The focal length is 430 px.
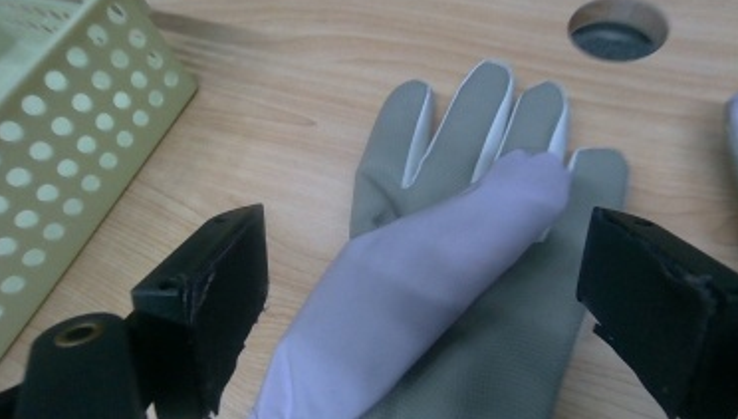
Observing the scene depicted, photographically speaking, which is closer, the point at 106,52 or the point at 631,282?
the point at 631,282

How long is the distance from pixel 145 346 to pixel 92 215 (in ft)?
0.67

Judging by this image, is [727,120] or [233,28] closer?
[727,120]

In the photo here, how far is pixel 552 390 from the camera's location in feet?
0.46

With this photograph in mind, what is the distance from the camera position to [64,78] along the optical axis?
202 mm

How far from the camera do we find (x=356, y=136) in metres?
0.24

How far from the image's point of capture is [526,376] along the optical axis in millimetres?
144

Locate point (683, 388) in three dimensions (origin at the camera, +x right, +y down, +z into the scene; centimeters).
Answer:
(5.1, 2.9, 6.7)

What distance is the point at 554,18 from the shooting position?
0.808 feet

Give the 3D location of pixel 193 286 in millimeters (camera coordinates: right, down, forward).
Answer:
(-27, 12, 67)

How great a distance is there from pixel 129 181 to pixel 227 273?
0.21 m

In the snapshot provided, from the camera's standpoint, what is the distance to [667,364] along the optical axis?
0.07 meters

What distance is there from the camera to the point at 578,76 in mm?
225

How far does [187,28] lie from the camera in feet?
1.02

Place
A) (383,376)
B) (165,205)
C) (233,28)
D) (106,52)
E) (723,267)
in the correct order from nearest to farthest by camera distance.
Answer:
(723,267), (383,376), (106,52), (165,205), (233,28)

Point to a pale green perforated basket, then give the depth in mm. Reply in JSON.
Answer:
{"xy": [40, 124], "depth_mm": 198}

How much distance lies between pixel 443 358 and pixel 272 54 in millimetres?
220

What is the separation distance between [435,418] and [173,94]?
0.23 m
